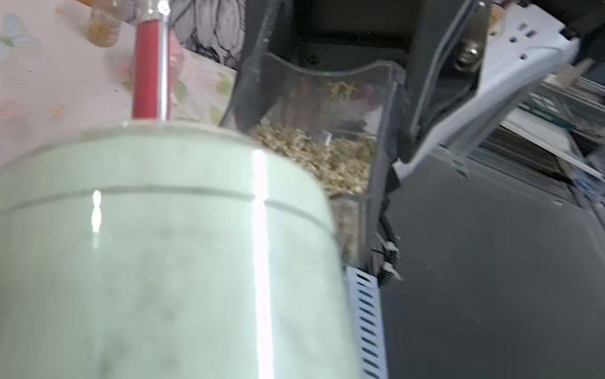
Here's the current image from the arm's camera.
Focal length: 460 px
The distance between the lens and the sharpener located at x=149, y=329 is 48 mm.
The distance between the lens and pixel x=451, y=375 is 611 mm.
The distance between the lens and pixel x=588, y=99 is 1276 mm.
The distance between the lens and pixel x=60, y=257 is 48 mm.
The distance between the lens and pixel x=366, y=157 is 169 mm.
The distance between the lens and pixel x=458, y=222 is 795 mm.
